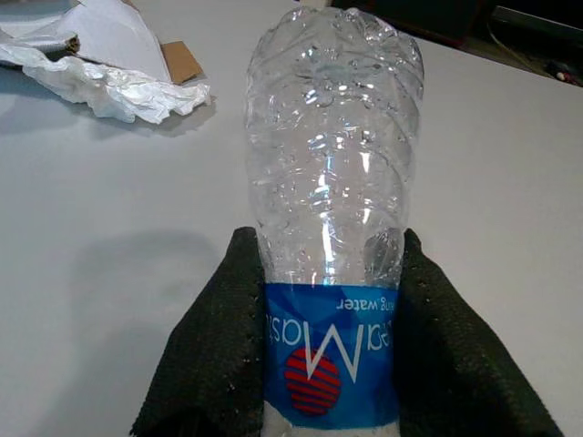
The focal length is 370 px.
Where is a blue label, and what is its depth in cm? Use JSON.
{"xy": [329, 363], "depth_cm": 6.4}
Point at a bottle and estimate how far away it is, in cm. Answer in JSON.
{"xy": [334, 90], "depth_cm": 8.8}
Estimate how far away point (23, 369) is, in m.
0.109
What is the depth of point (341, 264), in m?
0.068
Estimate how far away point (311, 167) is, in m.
0.081
